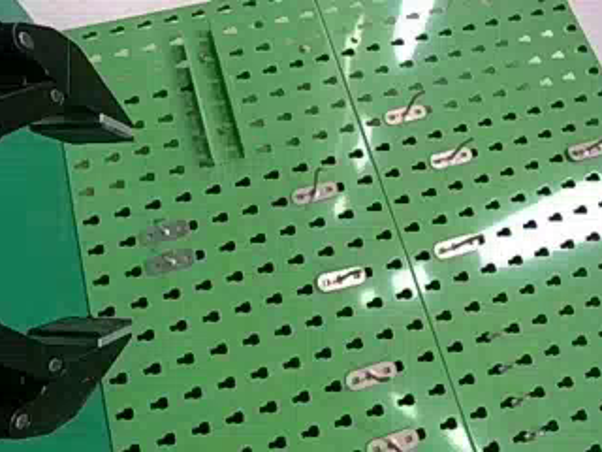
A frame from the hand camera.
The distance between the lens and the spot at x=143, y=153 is 0.679 m.
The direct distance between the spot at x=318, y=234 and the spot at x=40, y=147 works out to 0.425 m.
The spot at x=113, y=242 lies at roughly 0.628 m from the camera.
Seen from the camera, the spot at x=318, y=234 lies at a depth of 0.645 m.
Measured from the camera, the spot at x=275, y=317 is 0.606 m away.
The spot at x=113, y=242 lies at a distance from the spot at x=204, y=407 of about 0.283 m.
